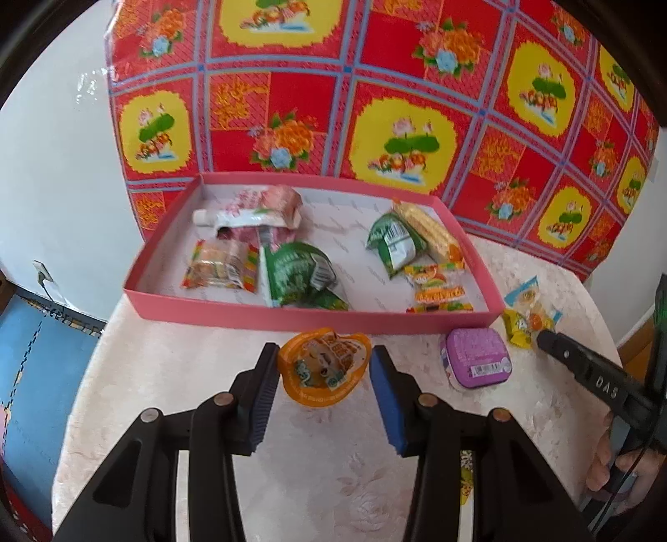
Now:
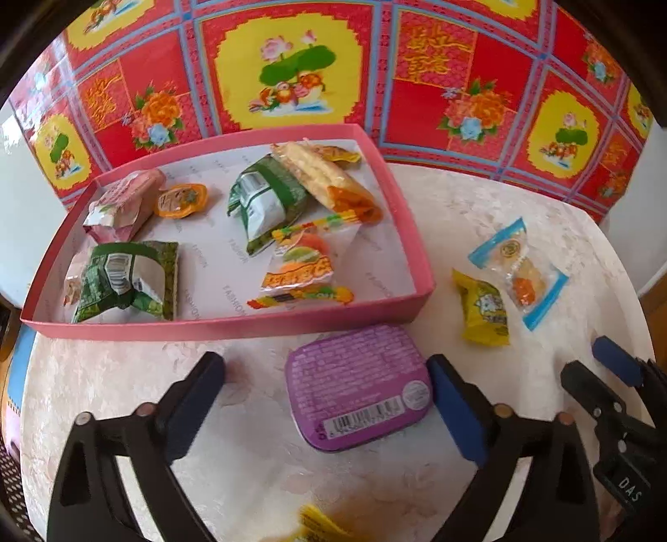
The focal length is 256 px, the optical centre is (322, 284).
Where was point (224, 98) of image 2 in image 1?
[352, 150]
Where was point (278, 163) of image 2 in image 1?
[403, 218]
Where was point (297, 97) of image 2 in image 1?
[405, 168]
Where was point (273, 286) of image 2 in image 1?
[427, 300]
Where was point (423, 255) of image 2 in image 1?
[498, 292]
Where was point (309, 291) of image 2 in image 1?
[450, 304]
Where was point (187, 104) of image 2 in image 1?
[319, 143]
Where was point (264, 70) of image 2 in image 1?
[389, 140]
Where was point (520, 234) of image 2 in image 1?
[534, 286]
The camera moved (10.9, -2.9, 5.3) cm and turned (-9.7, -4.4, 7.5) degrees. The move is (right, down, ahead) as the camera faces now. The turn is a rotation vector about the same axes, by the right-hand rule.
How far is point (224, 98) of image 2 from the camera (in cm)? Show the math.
Same point in image 1: (352, 150)
Lens distortion: too large to triangulate
Depth ≈ 15.9 cm
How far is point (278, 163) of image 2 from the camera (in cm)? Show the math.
Same point in image 1: (403, 218)
Lens distortion: too large to triangulate
Depth ≈ 15.0 cm
